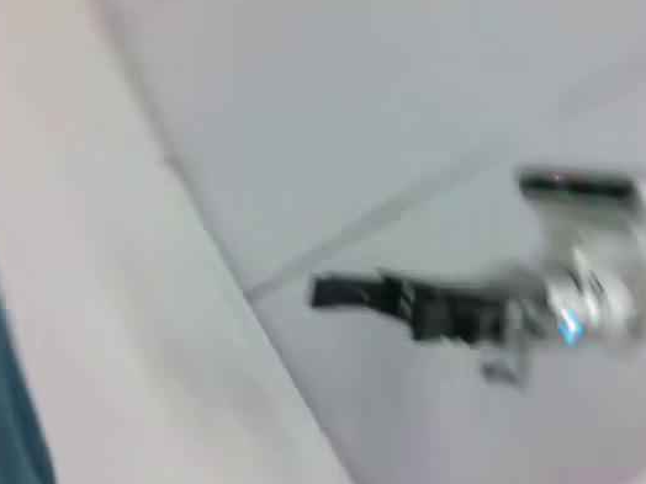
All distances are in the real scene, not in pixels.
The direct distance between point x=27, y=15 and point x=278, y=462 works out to 42.0 cm.
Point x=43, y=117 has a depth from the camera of 54.1 cm.
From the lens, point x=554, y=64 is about 79.9 cm away.
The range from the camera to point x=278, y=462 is 64.3 cm.
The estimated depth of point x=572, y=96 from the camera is 79.5 cm.
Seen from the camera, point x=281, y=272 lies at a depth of 84.8 cm.
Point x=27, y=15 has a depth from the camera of 60.2 cm.
